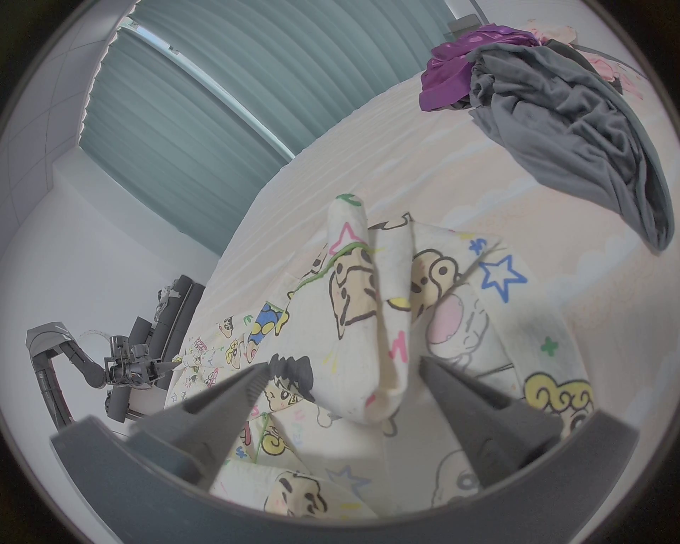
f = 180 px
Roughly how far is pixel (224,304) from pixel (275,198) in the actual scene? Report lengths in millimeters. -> Approximately 410 mm
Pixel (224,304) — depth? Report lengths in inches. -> Approximately 14.1 in
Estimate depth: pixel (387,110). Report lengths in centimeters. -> Approximately 41.5 cm
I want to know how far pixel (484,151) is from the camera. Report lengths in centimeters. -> Approximately 12.8 cm
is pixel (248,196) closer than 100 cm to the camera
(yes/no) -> No
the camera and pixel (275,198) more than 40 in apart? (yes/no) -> No
